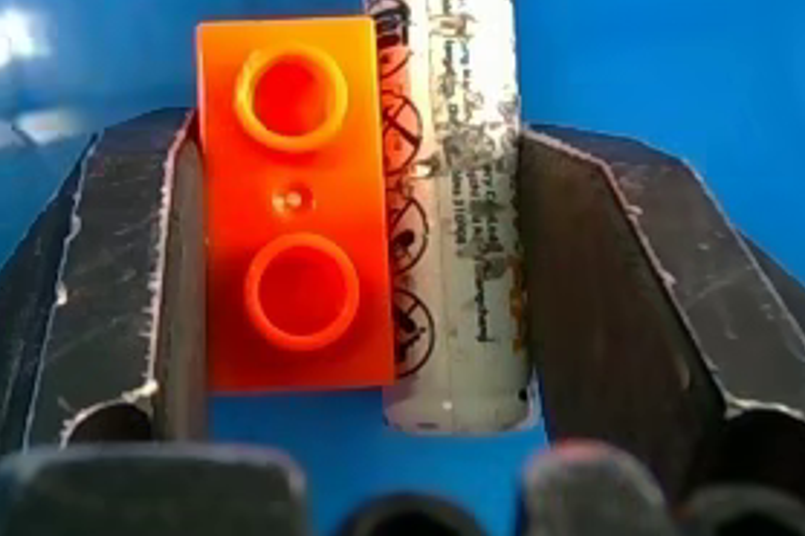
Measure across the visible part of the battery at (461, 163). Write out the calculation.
True span ~ 1.2 cm
Edges: (395, 167), (516, 160)
Apparent span = sqrt((516 - 395)**2 + (167 - 160)**2) = 121 px
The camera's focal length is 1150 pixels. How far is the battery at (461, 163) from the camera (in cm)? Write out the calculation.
Distance = focal length * true span / apparent span = 1150 * 1.2 / 121 = 11.4 cm
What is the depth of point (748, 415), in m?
0.066
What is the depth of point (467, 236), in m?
0.106
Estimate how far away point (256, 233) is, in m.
0.103
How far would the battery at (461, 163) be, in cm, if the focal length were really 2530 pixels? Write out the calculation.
Distance = focal length * true span / apparent span = 2530 * 1.2 / 121 = 25.1 cm
